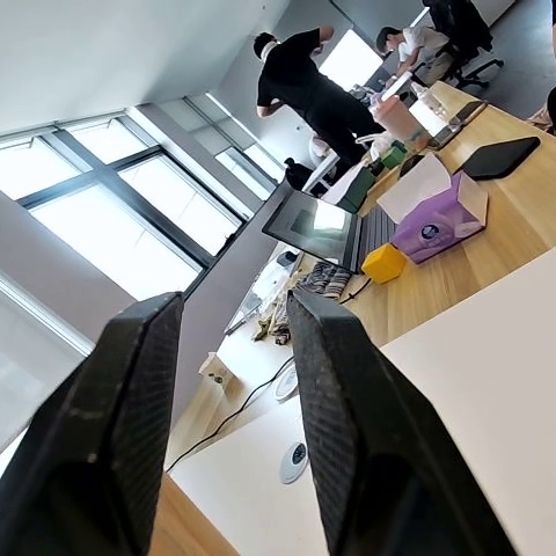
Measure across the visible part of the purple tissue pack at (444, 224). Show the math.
Real span: about 8.1 cm
Edge pixels: (424, 199), (458, 241)
Apparent span = sqrt((458 - 424)^2 + (241 - 199)^2) = 54 px
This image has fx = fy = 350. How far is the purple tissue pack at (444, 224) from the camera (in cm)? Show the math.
Distance from the camera = focal length * real span / apparent span = 350 * 8.1 / 54 = 52.5 cm
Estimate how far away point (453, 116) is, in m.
1.039
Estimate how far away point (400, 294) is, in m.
0.575
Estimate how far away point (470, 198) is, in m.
0.523
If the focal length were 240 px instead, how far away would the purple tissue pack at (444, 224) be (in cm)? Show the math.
Distance from the camera = focal length * real span / apparent span = 240 * 8.1 / 54 = 36.0 cm
